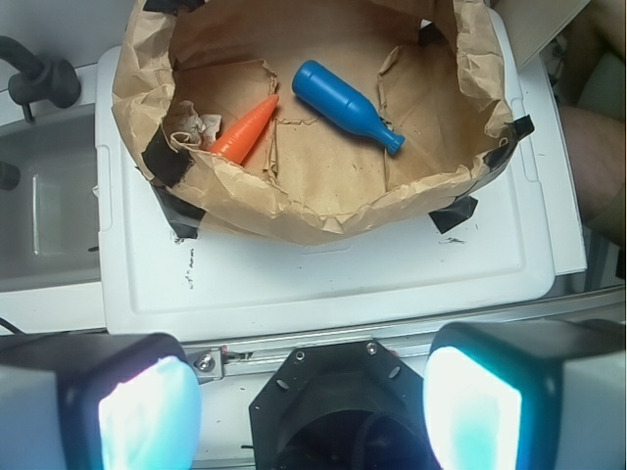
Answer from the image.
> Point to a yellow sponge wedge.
Yellow sponge wedge not visible.
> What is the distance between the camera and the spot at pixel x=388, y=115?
29.5 cm.
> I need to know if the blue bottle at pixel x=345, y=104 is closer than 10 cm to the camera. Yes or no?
No.
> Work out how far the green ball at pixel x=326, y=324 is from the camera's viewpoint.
Can't see any green ball.
